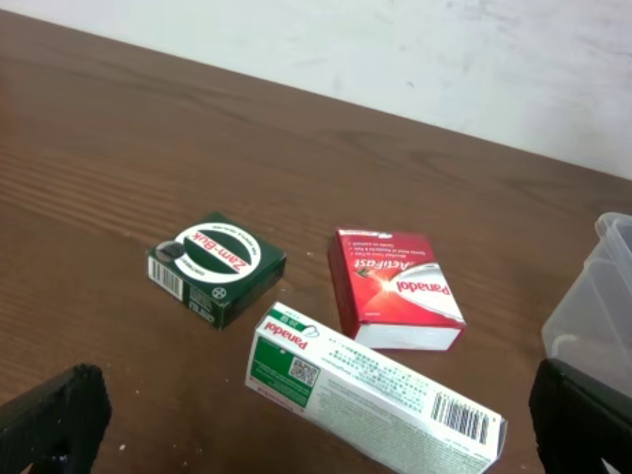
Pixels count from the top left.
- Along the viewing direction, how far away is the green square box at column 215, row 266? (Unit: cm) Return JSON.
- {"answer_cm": 27.9}
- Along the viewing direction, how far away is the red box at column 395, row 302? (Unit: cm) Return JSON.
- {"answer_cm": 28.1}
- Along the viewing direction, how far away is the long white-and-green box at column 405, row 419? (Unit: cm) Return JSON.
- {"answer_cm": 20.0}
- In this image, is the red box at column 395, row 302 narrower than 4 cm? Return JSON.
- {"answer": false}
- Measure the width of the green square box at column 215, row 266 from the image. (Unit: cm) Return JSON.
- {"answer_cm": 6.5}
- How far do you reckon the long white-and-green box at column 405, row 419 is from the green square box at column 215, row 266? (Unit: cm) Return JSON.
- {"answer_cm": 14.3}
